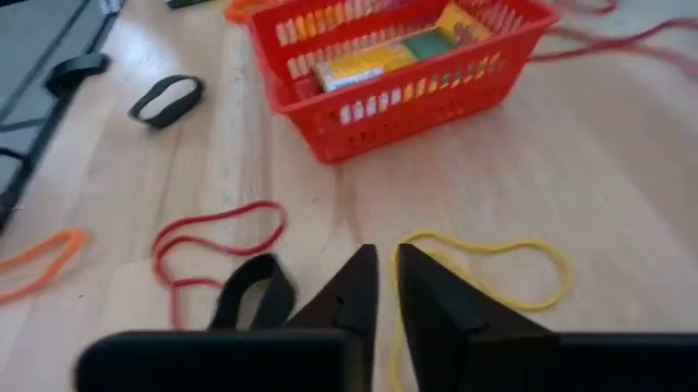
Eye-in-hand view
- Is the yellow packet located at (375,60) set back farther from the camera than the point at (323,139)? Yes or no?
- Yes.
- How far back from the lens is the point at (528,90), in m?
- About 0.229 m.
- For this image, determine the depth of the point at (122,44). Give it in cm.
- About 36.1 cm.
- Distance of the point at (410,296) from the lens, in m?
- About 0.087 m.
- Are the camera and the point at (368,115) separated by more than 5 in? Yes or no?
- Yes.
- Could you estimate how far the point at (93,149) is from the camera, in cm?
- About 26.6 cm.
